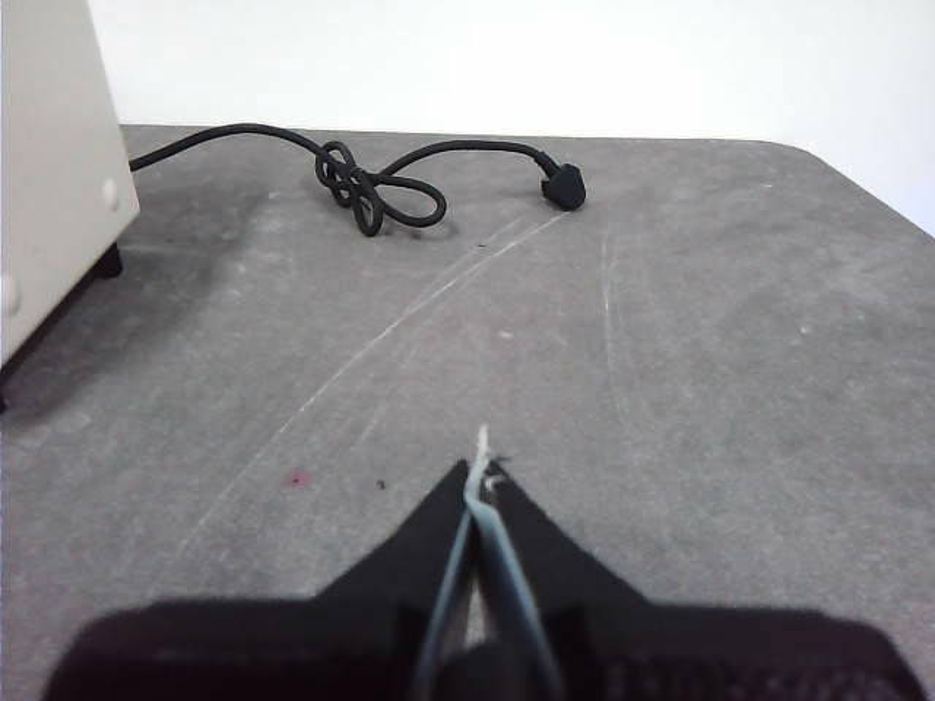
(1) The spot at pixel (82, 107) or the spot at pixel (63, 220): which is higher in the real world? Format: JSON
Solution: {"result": "spot at pixel (82, 107)"}
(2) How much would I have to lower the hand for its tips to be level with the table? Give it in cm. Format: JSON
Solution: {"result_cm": 11}
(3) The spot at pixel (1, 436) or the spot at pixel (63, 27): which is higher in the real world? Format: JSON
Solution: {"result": "spot at pixel (63, 27)"}
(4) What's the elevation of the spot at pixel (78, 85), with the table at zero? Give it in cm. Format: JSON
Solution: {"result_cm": 12}
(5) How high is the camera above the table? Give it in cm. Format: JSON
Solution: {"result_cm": 20}
